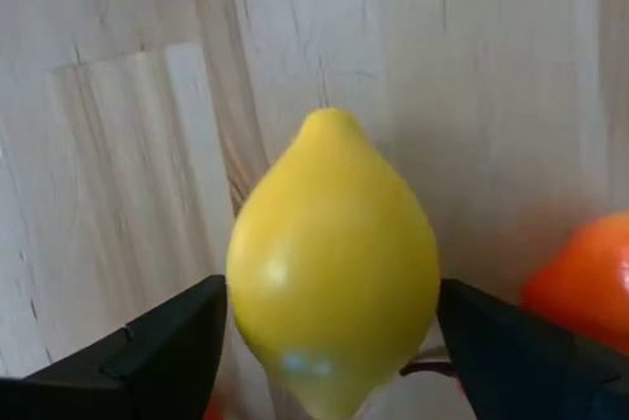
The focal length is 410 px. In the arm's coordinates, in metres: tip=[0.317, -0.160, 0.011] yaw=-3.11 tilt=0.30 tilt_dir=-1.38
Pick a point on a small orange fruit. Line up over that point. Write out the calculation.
Small orange fruit: pixel (624, 279)
Where the gripper would land: (335, 303)
Error right in the image: about 0.059 m
Error up in the image: about 0.010 m
Image right, in the arm's axes = (cos(yaw), sin(yaw)) = (cos(-3.11), sin(-3.11)) = (-1.000, -0.032)
Image up, in the arm's axes = (-sin(yaw), cos(yaw)) = (0.032, -1.000)
Move = error right * image right + error up * image up = 0.059 * (-1.000, -0.032) + 0.010 * (0.032, -1.000) = (-0.059, -0.012) m
Goal = tip + move = (0.317, -0.160) + (-0.059, -0.012) = (0.258, -0.172) m
Length of the move = sqrt((-0.059)^2 + (-0.012)^2) = 0.060 m
Lined up already (within 0.02 m)? 0.060 >= 0.02, so no
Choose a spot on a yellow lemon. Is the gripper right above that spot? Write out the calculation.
Yellow lemon: pixel (332, 265)
Where the gripper would land: (335, 303)
Error right in the image: about -0.002 m
Error up in the image: about 0.014 m
Image right, in the arm's axes = (cos(yaw), sin(yaw)) = (cos(-3.11), sin(-3.11)) = (-1.000, -0.032)
Image up, in the arm's axes = (-sin(yaw), cos(yaw)) = (0.032, -1.000)
Move = error right * image right + error up * image up = -0.002 * (-1.000, -0.032) + 0.014 * (0.032, -1.000) = (0.002, -0.014) m
Goal = tip + move = (0.317, -0.160) + (0.002, -0.014) = (0.319, -0.174) m
Length of the move = sqrt(0.002^2 + (-0.014)^2) = 0.014 m
Lined up (within 0.02 m)? 0.014 < 0.02, so yes
